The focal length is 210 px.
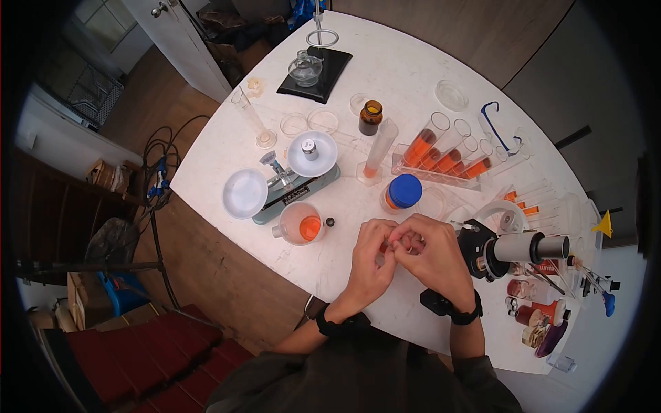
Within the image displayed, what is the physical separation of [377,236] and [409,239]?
0.05 m

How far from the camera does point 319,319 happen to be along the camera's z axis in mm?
320

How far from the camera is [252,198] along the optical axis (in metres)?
0.31

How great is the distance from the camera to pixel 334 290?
0.38 meters

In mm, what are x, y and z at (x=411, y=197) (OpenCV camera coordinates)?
(123, -13, 302)

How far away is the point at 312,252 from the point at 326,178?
0.466 ft

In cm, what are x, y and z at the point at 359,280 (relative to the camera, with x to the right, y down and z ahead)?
(4.2, 10.6, 28.3)

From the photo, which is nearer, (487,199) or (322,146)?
(322,146)

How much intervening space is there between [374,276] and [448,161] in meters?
0.24

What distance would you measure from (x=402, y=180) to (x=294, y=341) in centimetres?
33.7

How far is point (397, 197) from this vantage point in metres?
0.30

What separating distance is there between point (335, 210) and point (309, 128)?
185 millimetres

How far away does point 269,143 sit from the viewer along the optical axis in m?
0.43

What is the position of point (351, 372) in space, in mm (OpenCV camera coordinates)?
(31, 240, 233)

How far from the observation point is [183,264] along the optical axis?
1.11m

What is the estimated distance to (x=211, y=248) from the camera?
44.70 inches

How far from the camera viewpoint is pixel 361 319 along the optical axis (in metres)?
0.34

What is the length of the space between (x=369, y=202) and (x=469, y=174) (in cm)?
22.1

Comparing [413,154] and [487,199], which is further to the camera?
[487,199]

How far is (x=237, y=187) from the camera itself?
31.4 cm

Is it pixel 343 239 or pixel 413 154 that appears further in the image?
pixel 343 239
